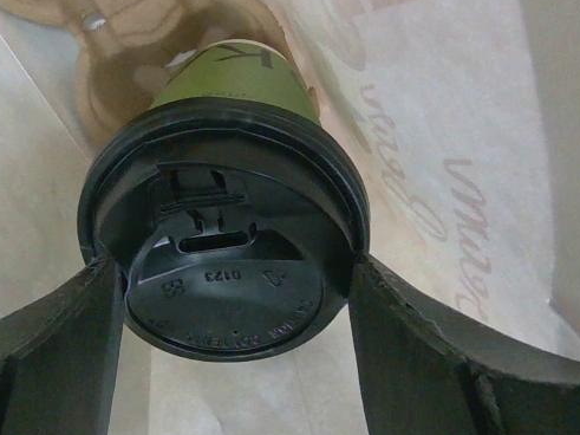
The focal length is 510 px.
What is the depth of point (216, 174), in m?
0.129
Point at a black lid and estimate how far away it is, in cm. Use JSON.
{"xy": [222, 205], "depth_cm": 13.0}
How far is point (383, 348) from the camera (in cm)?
10.9
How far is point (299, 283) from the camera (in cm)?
14.5
